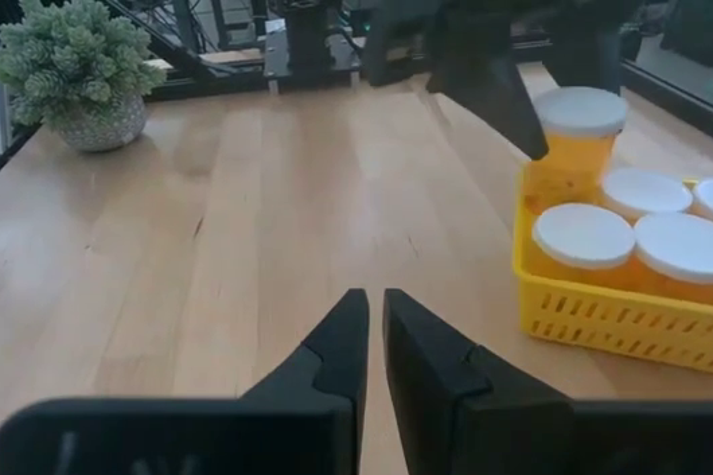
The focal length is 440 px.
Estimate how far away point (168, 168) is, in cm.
43.4
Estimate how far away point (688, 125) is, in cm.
43.6
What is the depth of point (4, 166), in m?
0.458
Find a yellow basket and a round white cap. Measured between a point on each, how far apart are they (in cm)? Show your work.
Yellow basket: at (701, 337), depth ~ 20.3 cm
Round white cap: at (581, 234), depth ~ 21.8 cm
Offset in the image plane ~ 6.8 cm
Depth offset = 21.8 - 20.3 = 1.5 cm
Straight-line distance = sqrt(offset in the image plane**2 + depth offset**2) = sqrt(6.8**2 + 1.5**2) = 7.0 cm
